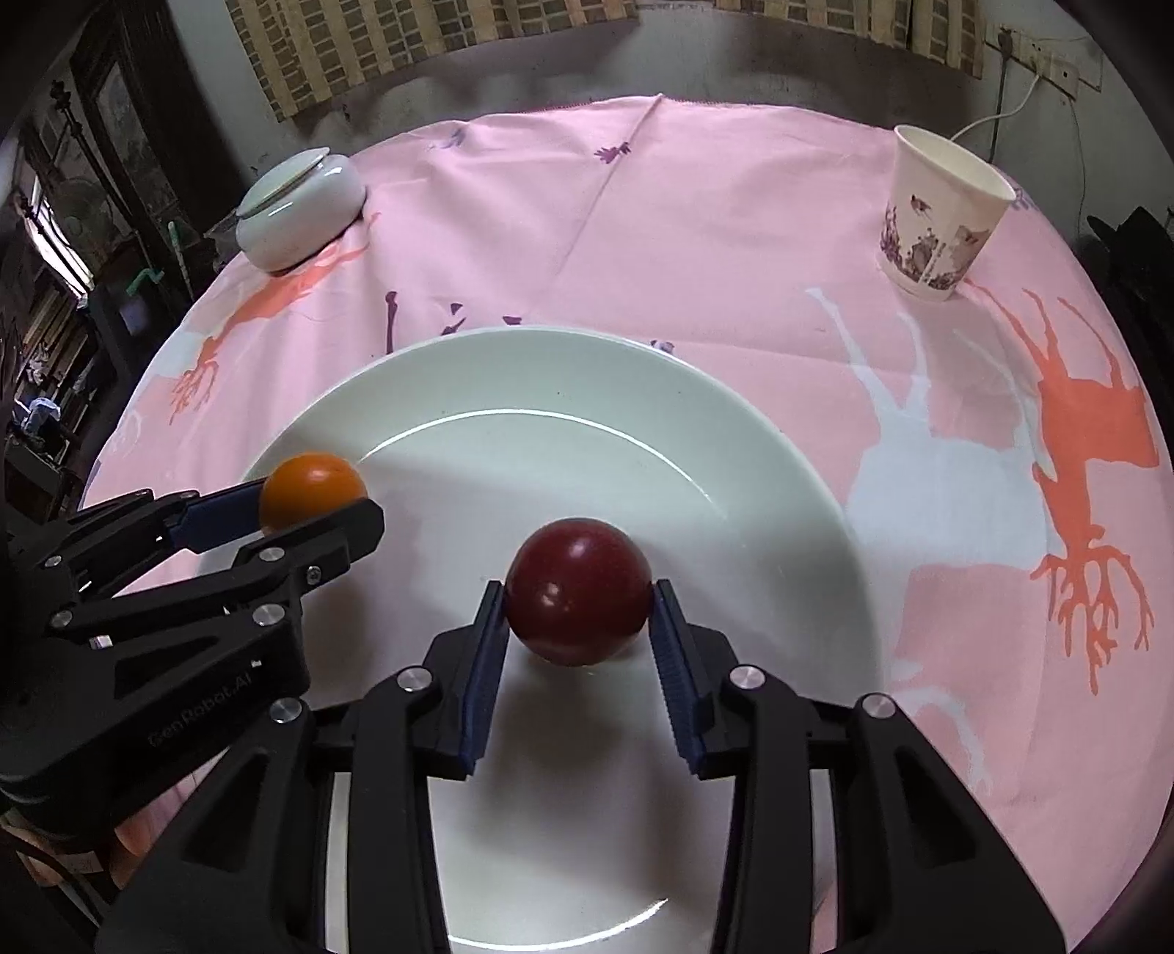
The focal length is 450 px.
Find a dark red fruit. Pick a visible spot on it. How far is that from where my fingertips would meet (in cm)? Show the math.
Where the fingertips would meet: pixel (585, 603), depth ≈ 12.9 cm
Dark red fruit: pixel (580, 591), depth ≈ 10.6 cm
Ahead = object depth − fingertip depth = 10.6 − 12.9 = -2.3 cm
Right of the fingertips ≈ -0.1 cm
Down from the fingertips ≈ -1.0 cm
Straight-line distance = √(ahead² + right² + down²) = √((-2.3)² + (-0.1)² + (-1.0)²) = 2.5 cm
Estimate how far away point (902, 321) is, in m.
0.175
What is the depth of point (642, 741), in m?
0.119
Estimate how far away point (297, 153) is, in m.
0.859
